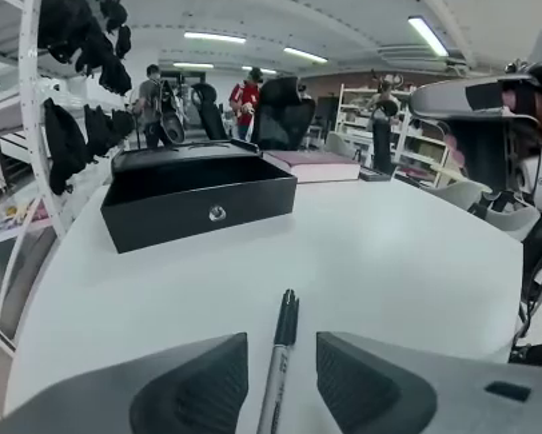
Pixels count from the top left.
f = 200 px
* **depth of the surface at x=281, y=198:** 0.277m
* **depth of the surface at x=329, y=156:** 0.519m
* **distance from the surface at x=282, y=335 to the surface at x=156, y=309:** 0.102m
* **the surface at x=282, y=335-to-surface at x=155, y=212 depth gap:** 0.081m
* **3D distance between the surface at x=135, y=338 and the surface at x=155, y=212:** 0.125m
